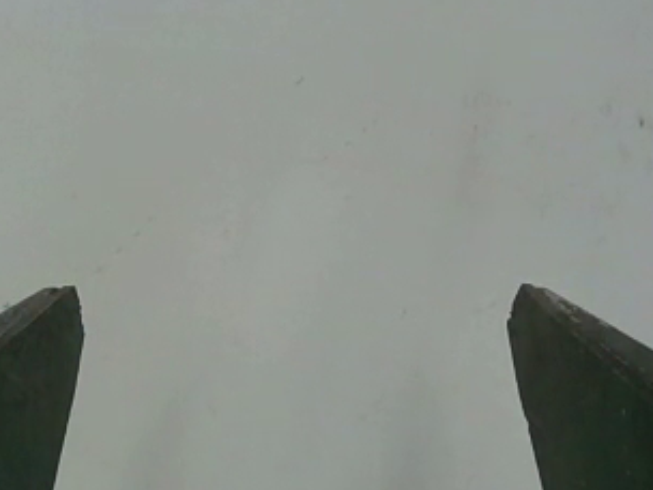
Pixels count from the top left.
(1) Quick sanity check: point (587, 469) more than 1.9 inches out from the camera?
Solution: Yes.
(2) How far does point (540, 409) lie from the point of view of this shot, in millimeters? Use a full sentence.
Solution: The distance between the lens and point (540, 409) is 134 millimeters.
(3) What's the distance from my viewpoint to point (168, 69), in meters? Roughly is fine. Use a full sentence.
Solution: Measured from the camera, point (168, 69) is 0.60 meters away.
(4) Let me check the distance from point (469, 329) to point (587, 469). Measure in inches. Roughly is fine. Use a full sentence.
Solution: As the crow flies, point (469, 329) to point (587, 469) is 14 inches.
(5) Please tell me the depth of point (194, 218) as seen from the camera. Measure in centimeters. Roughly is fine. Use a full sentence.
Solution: The distance between the lens and point (194, 218) is 52 centimeters.
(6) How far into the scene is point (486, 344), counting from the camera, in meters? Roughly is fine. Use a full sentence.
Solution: The camera sees point (486, 344) at a depth of 0.45 meters.
